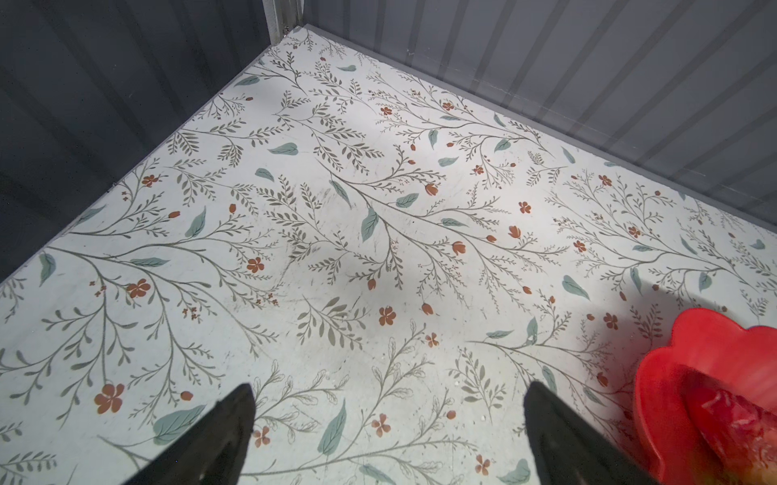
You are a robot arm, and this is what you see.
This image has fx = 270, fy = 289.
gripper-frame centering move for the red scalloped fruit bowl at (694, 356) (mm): right 289; down 116
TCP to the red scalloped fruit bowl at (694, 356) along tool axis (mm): 118
